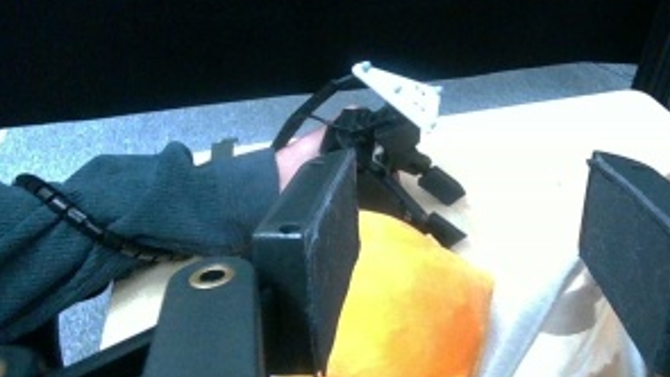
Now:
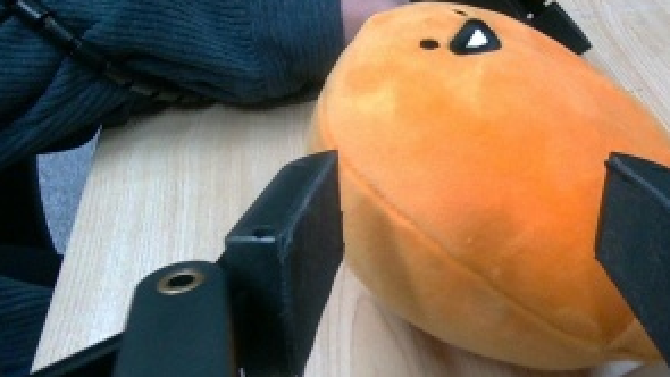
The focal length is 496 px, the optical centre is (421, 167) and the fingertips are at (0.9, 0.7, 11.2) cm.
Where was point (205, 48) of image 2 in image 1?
[189, 230]
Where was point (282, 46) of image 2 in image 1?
[242, 222]
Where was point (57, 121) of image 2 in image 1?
[88, 285]
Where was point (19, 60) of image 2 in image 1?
[66, 249]
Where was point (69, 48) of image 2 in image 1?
[99, 238]
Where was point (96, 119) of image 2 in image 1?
[113, 278]
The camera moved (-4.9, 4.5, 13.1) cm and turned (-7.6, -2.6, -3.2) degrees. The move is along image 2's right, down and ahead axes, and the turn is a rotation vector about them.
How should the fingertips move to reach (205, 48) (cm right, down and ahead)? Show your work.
Match in image 1: (189, 230)
Lens distortion: small
Corrected for the turn = (189, 230) rotated by (7.6, 2.6, 3.2) degrees = (216, 151)
Shift in y = 151 - 48 = 103 px
Pixels from centre = 151 - 167 = -16 px
Depth = (focal length * move down - pixels from centre * move ahead) / shift = (496 * 4.5 - (-16) * 13.1) / 103 = (2232 - (-209.6)) / 103 = 2441.6 / 103 = 23.7 cm
Right of the camera = (x - centre x) * depth / focal length = (205 - 421) * 23.7 / 496 = -10.3 cm
Down from the camera = (y - centre y) * depth / focal length = (48 - 167) * 23.7 / 496 = -5.7 cm
Offset = (right, down, depth) - fingertips = (-10.3, -5.7, 23.7) - (0.9, 0.7, 11.2) = (-11.2, -6.4, 12.5) cm
Would the fingertips close on that exact spot? no
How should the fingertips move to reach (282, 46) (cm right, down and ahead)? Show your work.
Match in image 1: (242, 222)
Lens distortion: small
Corrected for the turn = (242, 222) rotated by (7.6, 2.6, 3.2) degrees = (267, 146)
Shift in y = 146 - 46 = 100 px
Pixels from centre = 146 - 167 = -21 px
Depth = (focal length * move down - pixels from centre * move ahead) / shift = (496 * 4.5 - (-21) * 13.1) / 100 = (2232 - (-275.1)) / 100 = 2507.1 / 100 = 25.1 cm
Right of the camera = (x - centre x) * depth / focal length = (282 - 421) * 25.1 / 496 = -7.0 cm
Down from the camera = (y - centre y) * depth / focal length = (46 - 167) * 25.1 / 496 = -6.1 cm
Offset = (right, down, depth) - fingertips = (-7.0, -6.1, 25.1) - (0.9, 0.7, 11.2) = (-7.9, -6.8, 13.9) cm
Would the fingertips close on that exact spot? no
